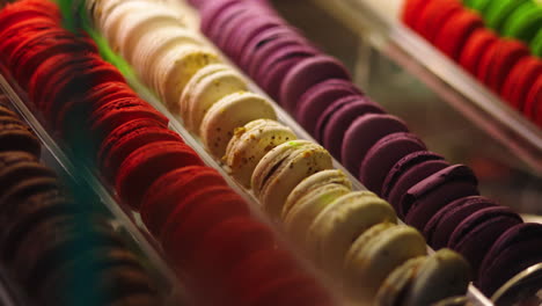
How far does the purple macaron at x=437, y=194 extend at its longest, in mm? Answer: approximately 44 millimetres
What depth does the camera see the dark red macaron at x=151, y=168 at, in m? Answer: approximately 0.540 metres
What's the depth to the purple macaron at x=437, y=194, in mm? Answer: approximately 549 millimetres
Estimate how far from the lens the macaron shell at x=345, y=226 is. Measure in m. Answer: approximately 0.506 metres
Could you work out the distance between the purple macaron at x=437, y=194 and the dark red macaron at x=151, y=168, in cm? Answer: approximately 15.4 centimetres
